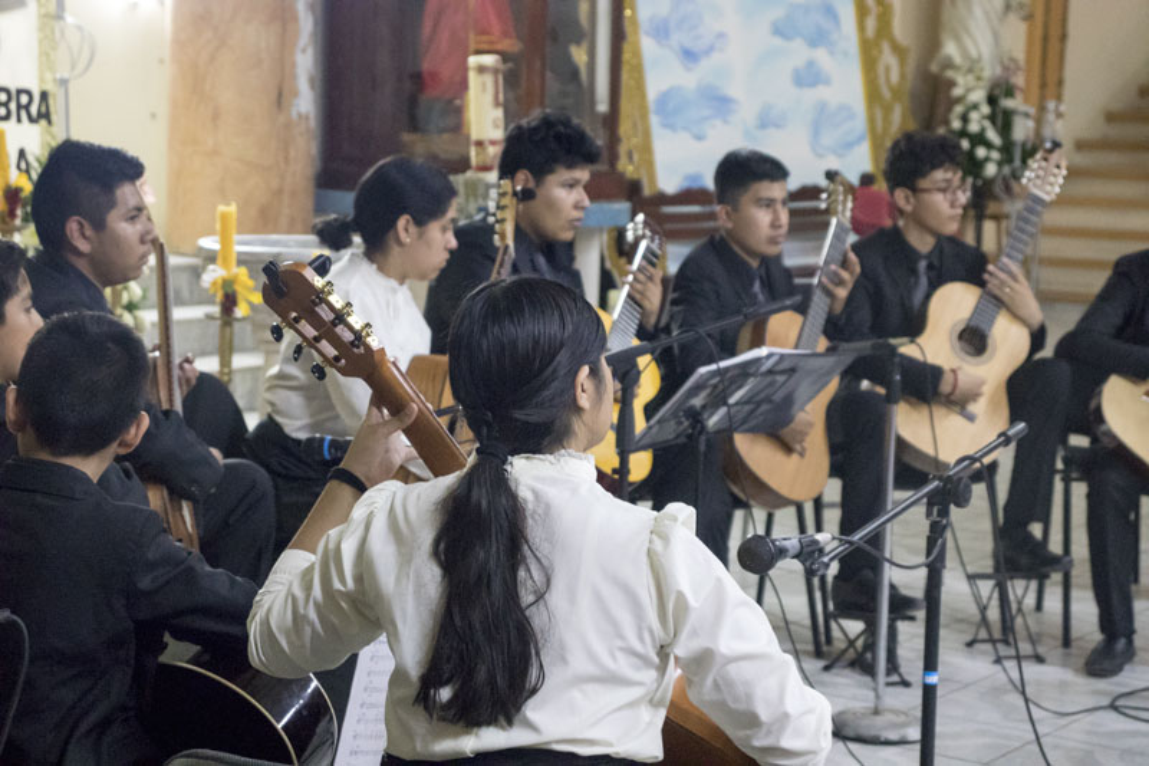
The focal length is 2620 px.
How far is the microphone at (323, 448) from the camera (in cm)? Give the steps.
Edges: (300, 444), (346, 452)
Actual size across the view ≈ 10.2 cm
Apparent size = √((346 - 300)² + (452 - 444)²) = 47 px
Depth = focal length × actual size / apparent size = 2620 × 10.2 / 47 = 568.6 cm
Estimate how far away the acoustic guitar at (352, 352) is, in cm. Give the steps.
Edges: (284, 264), (434, 476)
Actual size across the view ≈ 37.1 cm
Apparent size = √((434 - 284)² + (476 - 264)²) = 260 px
Depth = focal length × actual size / apparent size = 2620 × 37.1 / 260 = 373.9 cm
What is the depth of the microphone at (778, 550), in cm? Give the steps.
Edges: (737, 554), (823, 552)
Actual size across the view ≈ 10.6 cm
Apparent size = √((823 - 737)² + (554 - 552)²) = 86 px
Depth = focal length × actual size / apparent size = 2620 × 10.6 / 86 = 322.9 cm
